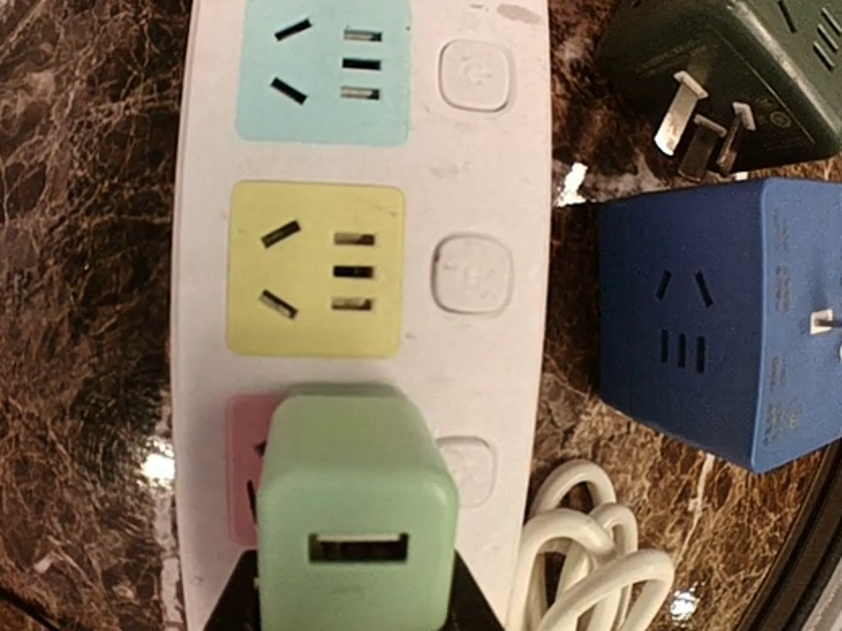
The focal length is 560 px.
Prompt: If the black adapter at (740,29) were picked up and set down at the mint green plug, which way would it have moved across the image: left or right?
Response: left

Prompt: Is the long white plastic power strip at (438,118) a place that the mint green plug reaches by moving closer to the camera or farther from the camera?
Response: farther

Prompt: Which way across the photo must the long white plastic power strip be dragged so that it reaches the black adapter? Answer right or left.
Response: right

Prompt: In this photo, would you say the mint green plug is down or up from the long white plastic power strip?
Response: down

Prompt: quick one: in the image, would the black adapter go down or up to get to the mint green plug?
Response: down

